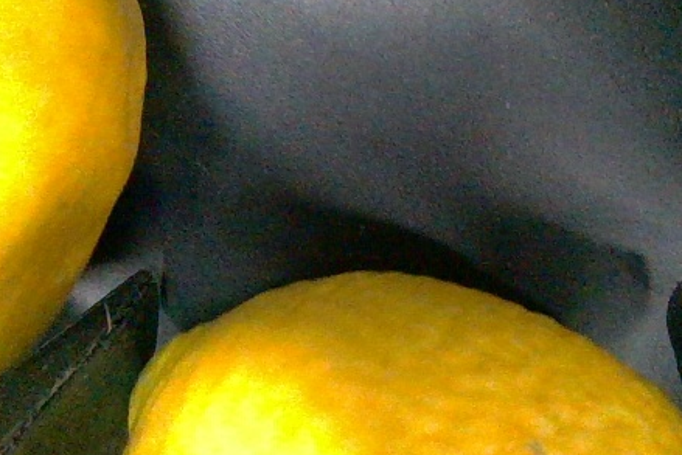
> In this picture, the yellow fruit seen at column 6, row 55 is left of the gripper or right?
left
